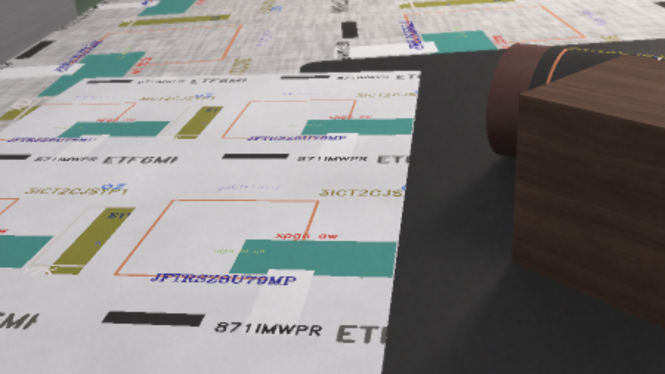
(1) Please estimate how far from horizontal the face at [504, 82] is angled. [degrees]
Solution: 54 deg
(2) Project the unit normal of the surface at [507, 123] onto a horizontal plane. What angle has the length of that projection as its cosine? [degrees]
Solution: 4 deg
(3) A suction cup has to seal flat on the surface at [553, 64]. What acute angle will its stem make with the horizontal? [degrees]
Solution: 61 deg
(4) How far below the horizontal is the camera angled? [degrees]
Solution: 24 deg
